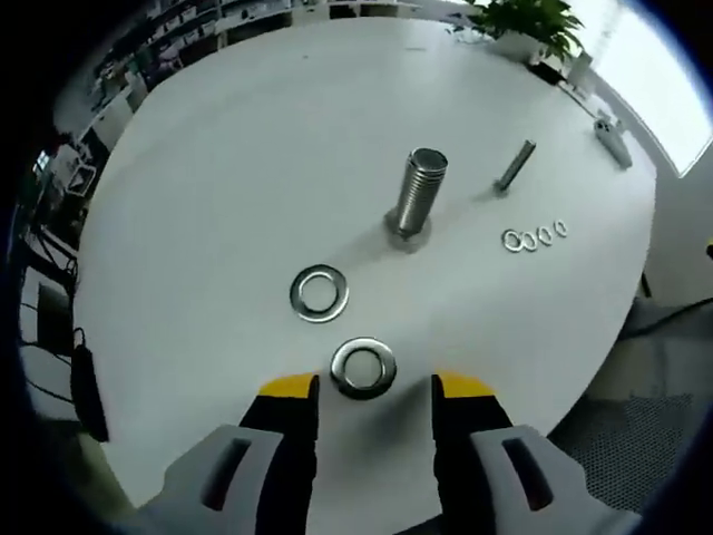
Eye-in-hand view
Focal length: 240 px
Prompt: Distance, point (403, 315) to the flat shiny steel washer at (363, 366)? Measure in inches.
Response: 1.5

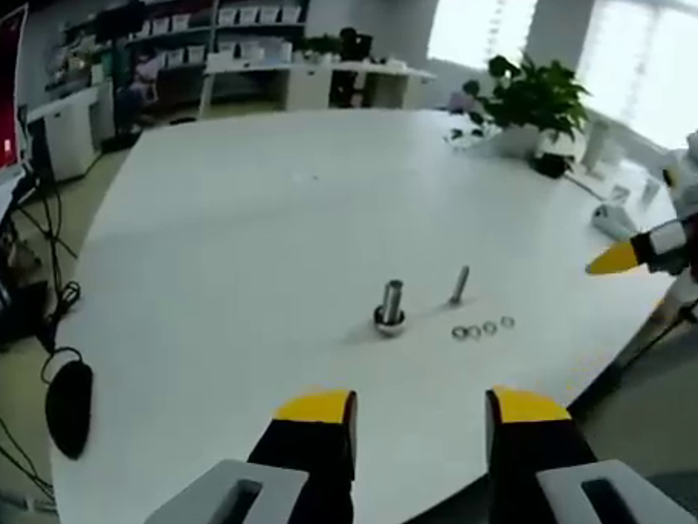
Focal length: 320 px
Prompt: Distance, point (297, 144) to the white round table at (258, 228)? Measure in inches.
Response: 15.7

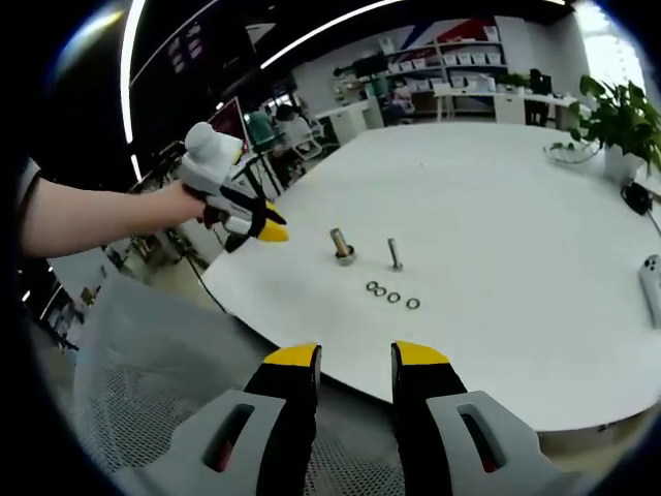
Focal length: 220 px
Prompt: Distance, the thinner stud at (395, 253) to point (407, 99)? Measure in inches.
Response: 180.4

